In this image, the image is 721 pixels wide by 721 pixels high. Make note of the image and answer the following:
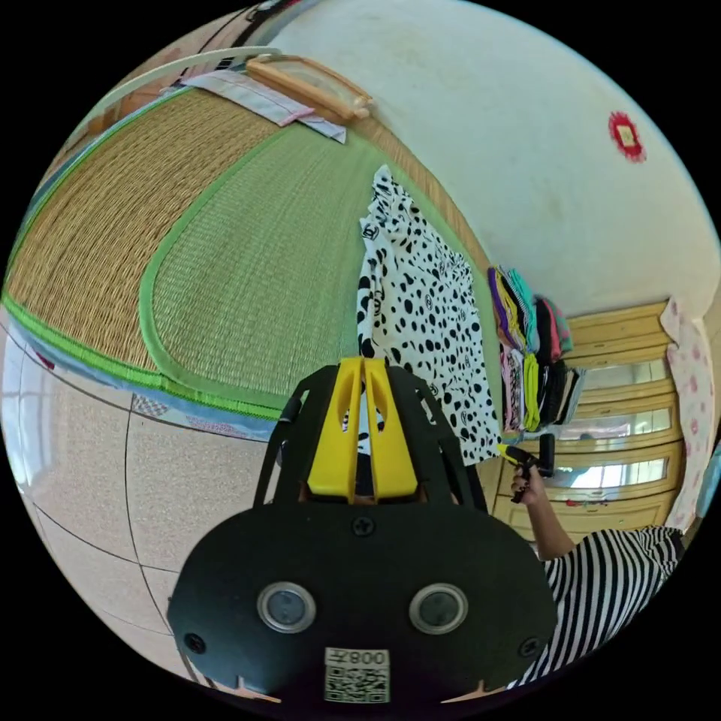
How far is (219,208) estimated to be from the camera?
0.624 feet

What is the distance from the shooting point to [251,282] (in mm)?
226

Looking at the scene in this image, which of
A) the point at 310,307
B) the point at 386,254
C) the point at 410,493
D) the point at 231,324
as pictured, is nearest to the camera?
the point at 410,493

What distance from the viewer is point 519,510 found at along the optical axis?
1.182 metres

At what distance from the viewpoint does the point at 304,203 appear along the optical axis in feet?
0.910

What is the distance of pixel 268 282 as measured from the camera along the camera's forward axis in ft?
0.792

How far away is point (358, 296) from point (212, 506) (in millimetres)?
886

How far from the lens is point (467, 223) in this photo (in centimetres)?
88.0

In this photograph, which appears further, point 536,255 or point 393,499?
point 536,255

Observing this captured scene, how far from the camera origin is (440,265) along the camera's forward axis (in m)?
0.558

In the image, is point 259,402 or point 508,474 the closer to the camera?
point 259,402

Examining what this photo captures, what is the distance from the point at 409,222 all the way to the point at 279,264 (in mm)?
392

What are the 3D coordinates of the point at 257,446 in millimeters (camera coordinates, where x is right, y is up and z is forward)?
(-400, -308, 723)

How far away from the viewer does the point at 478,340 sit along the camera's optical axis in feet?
2.251

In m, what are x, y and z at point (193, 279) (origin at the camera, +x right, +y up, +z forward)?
(-0.184, 0.095, 0.174)

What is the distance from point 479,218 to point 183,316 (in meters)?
1.267

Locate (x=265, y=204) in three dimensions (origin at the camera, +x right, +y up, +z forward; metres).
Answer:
(-0.140, 0.234, 0.233)

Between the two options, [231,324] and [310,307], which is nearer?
[231,324]

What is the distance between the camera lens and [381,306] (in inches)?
14.47

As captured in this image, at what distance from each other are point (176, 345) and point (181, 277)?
0.249 feet

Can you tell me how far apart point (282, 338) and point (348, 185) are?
363 millimetres

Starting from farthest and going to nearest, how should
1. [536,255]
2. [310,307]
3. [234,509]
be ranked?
1. [536,255]
2. [234,509]
3. [310,307]

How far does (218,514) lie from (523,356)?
1593 millimetres
